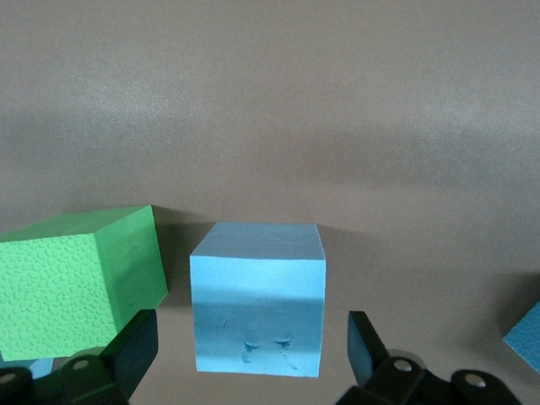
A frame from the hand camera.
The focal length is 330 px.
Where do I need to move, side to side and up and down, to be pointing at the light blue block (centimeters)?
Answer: right by 0.4; up by 2.3
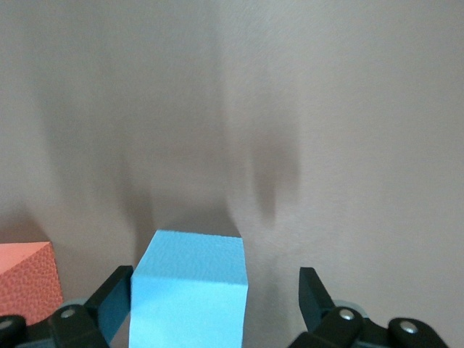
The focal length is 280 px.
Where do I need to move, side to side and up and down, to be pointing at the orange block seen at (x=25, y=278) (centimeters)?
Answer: left by 11.5; up by 0.1
